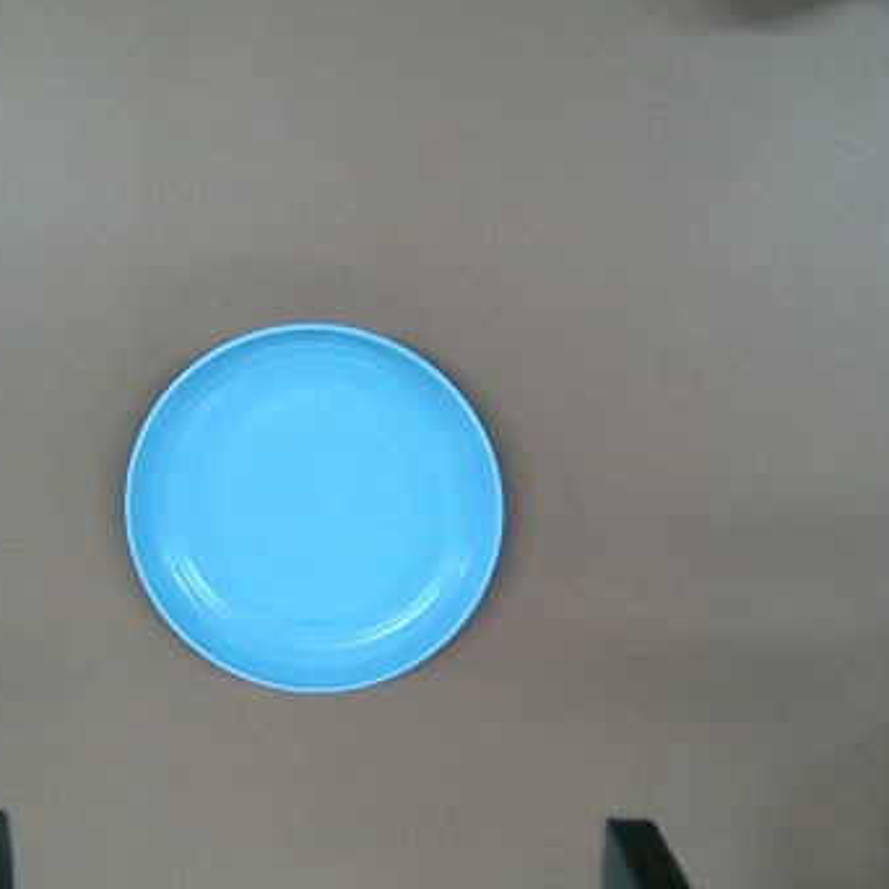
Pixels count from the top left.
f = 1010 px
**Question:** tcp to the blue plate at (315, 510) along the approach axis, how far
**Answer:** 38.2 centimetres

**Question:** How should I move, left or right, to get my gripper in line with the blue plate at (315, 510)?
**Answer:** Left

